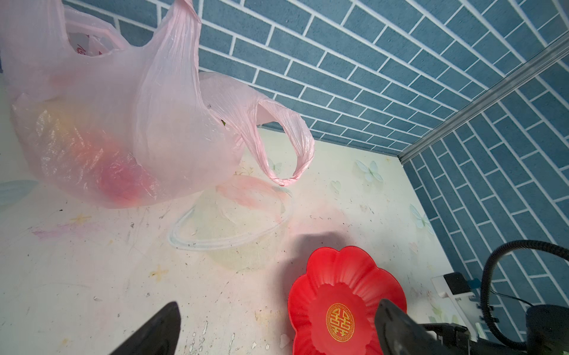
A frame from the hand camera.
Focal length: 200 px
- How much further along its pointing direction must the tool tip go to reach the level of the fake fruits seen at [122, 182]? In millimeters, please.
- I'd say 208 mm.
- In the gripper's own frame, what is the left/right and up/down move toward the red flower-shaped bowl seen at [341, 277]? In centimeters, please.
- Move 13.5 cm right and 23.7 cm down.
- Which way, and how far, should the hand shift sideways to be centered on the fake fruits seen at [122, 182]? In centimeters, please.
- Maybe 22.2 cm left.
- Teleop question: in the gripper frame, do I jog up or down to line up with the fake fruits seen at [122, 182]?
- Go down.
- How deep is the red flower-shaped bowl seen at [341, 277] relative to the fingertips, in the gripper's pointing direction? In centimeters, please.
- That'd be 23.0 cm.
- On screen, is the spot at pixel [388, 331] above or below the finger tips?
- The spot at pixel [388, 331] appears below the finger tips in the picture.
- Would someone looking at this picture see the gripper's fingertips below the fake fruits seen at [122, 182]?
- Yes.
